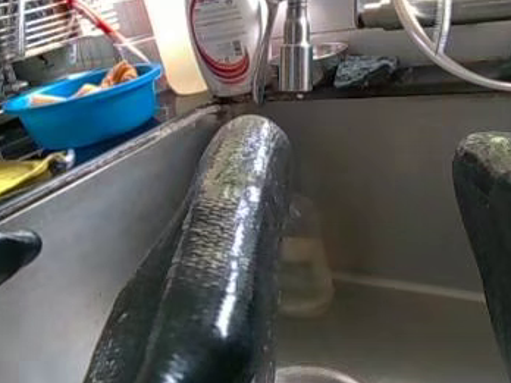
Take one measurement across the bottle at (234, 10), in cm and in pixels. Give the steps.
Actual size ≈ 8.7 cm
Opposite edges: (185, 10), (262, 10)
Size in the image = 262 - 185 = 77 px
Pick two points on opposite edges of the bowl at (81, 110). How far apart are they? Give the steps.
Actual size ≈ 13.1 cm
Opposite edges: (26, 127), (153, 88)
Size in the image = √((153 - 26)² + (127 - 88)²) = 133 px
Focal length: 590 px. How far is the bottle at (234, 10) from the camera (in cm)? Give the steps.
Depth = focal length × actual size / size in the image = 590 × 8.7 / 77 = 66.7 cm
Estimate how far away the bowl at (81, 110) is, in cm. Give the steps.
Depth = focal length × actual size / size in the image = 590 × 13.1 / 133 = 58.1 cm
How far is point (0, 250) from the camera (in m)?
0.289
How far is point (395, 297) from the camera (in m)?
0.631
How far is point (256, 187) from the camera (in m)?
0.075
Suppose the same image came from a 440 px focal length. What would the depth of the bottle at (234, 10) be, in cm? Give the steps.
Depth = focal length × actual size / size in the image = 440 × 8.7 / 77 = 49.7 cm
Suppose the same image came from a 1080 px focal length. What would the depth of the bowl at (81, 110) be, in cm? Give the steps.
Depth = focal length × actual size / size in the image = 1080 × 13.1 / 133 = 106.4 cm
